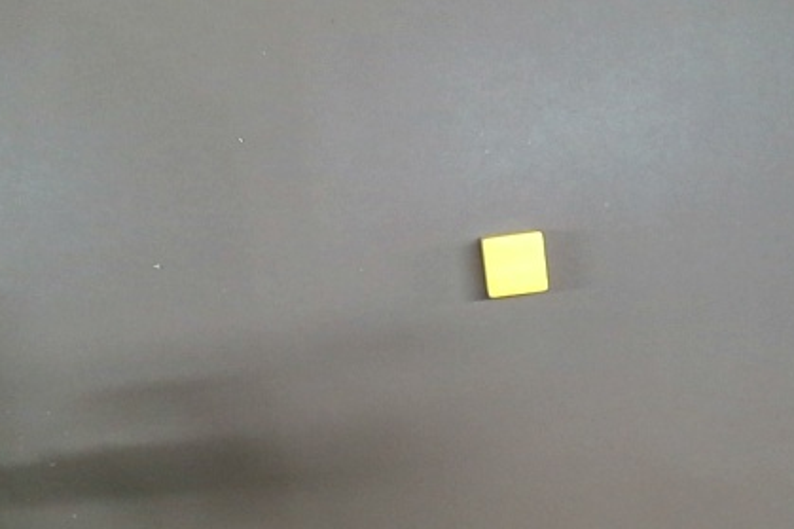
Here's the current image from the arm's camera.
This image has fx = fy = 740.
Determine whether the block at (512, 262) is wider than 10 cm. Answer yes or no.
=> No
